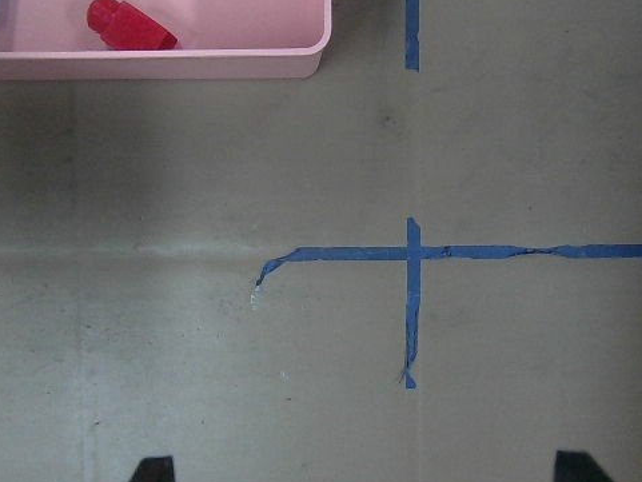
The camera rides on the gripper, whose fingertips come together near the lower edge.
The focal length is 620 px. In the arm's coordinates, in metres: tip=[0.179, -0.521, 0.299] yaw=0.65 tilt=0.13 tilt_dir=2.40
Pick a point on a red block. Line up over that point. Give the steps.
Red block: pixel (127, 30)
Spot straight below the gripper: (343, 329)
Gap right in the image ~ -0.143 m
Gap up in the image ~ 0.215 m
Image right, in the arm's axes = (cos(yaw), sin(yaw)) = (cos(0.65), sin(0.65)) = (0.796, 0.605)
Image up, in the arm's axes = (-sin(yaw), cos(yaw)) = (-0.605, 0.796)
Move = gap right * image right + gap up * image up = -0.143 * (0.796, 0.605) + 0.215 * (-0.605, 0.796) = (-0.244, 0.085) m
New position = tip + move = (0.179, -0.521) + (-0.244, 0.085) = (-0.065, -0.436) m
Length of the move = sqrt((-0.244)**2 + 0.085**2) = 0.258 m
Lined up to begin with (within 0.02 m)? 0.258 >= 0.02, so no
